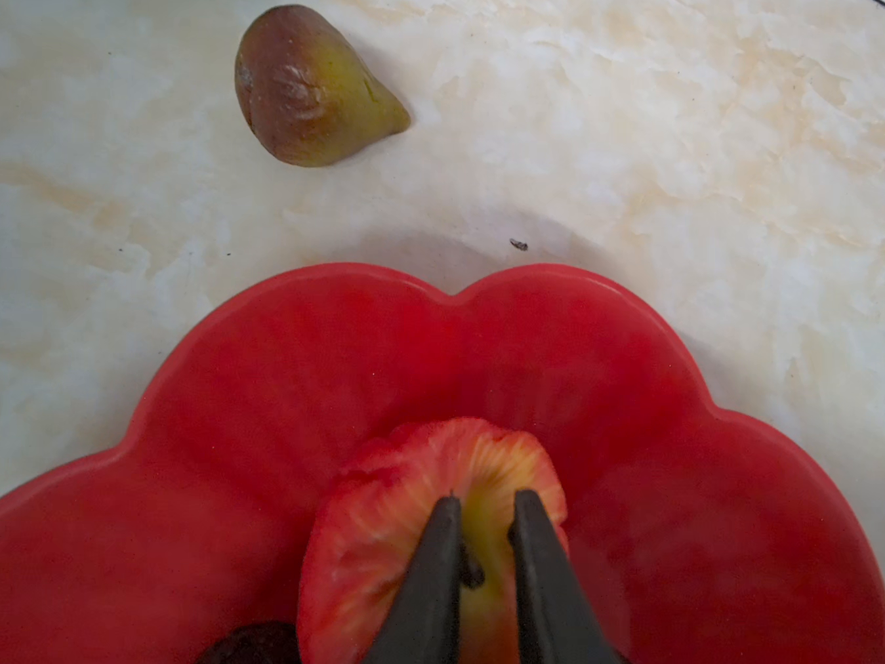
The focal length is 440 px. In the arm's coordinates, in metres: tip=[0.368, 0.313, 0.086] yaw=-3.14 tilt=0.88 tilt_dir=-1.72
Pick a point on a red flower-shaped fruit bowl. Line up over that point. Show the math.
Red flower-shaped fruit bowl: at (138, 551)
Going straight down, the gripper lands at: (488, 520)
Gap right in the image ≈ -0.084 m
Gap up in the image ≈ -0.010 m
Image right, in the arm's axes = (cos(yaw), sin(yaw)) = (cos(-3.14), sin(-3.14)) = (-1.000, -0.002)
Image up, in the arm's axes = (-sin(yaw), cos(yaw)) = (0.002, -1.000)
Move = gap right × image right + gap up × image up = -0.084 × (-1.000, -0.002) + (-0.010) × (0.002, -1.000) = (0.084, 0.010) m
Target = tip + move = (0.368, 0.313) + (0.084, 0.010) = (0.452, 0.323) m
Distance to move = √(0.084² + 0.010²) = 0.085 m
Lined up before moving (within 0.02 m)? 0.085 ≥ 0.02, so no
